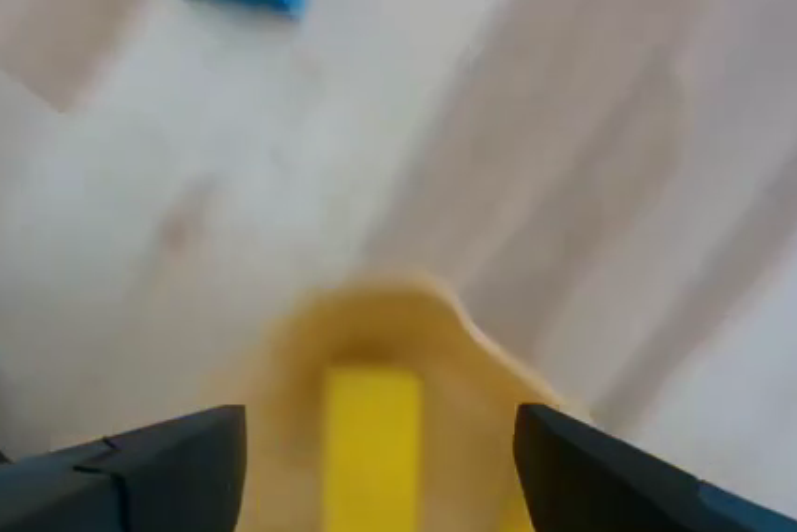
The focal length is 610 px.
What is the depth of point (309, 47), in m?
0.182
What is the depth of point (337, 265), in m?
0.183
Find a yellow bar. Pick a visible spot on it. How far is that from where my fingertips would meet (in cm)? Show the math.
Where the fingertips would meet: at (382, 434), depth ~ 11.0 cm
Yellow bar: at (373, 501), depth ~ 16.4 cm
Ahead = object depth - fingertip depth = 16.4 - 11.0 = 5.4 cm
Right of the fingertips ~ 0.3 cm
Down from the fingertips ~ 2.7 cm
Distance = sqrt(ahead**2 + right**2 + down**2) = sqrt(5.4**2 + 0.3**2 + 2.7**2) = 6.0 cm
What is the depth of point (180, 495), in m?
0.073
